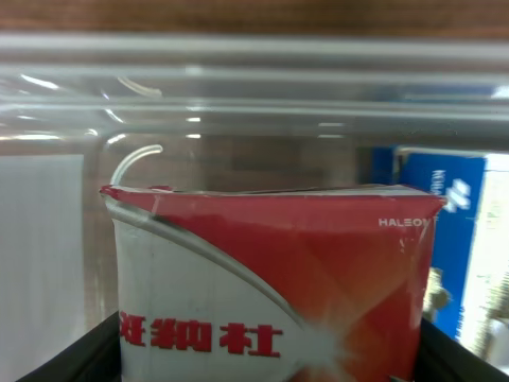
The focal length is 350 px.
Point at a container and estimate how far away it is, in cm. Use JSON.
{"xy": [212, 113], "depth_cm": 14.3}
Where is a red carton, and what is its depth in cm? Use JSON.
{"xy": [273, 279], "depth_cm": 6.6}
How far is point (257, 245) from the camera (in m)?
0.066
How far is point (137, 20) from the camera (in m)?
0.140
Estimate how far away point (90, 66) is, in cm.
14.3
